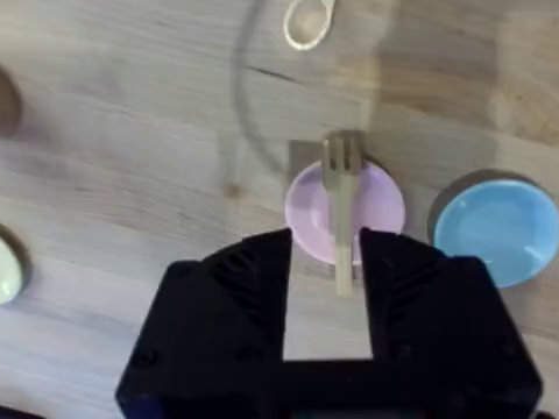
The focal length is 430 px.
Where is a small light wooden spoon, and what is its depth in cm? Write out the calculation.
Pixel: (310, 23)
Opposite edges: (283, 25), (331, 25)
Span in the image = 331 − 283 = 48 px
True span ≈ 2.8 cm
Distance = focal length × true span / span in the image = 430 × 2.8 / 48 = 25.1 cm
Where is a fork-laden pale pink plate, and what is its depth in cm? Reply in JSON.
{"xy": [316, 210], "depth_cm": 28.7}
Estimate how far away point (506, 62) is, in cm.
24.1
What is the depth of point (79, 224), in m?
0.321
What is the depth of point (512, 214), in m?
0.273
